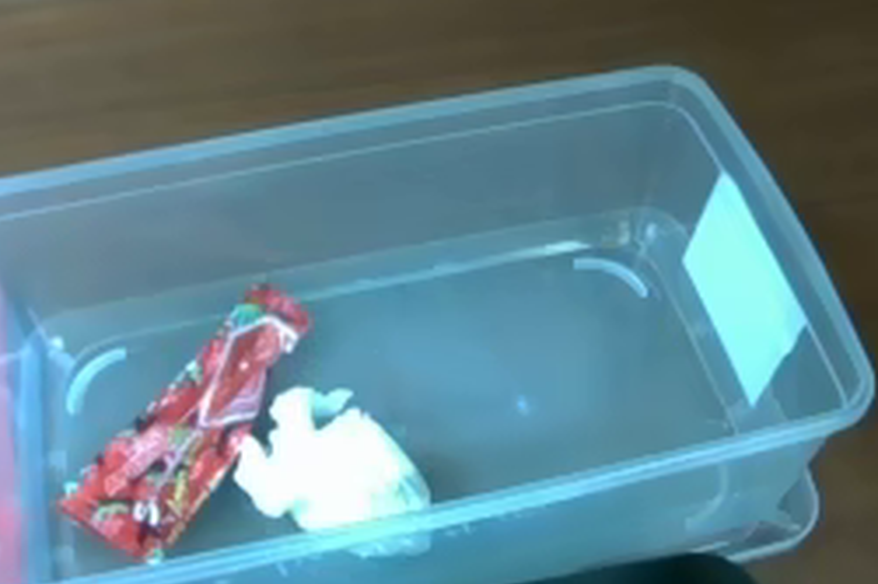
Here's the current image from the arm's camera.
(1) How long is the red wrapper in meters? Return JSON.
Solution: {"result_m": 0.129}
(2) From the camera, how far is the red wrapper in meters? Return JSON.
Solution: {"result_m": 0.455}
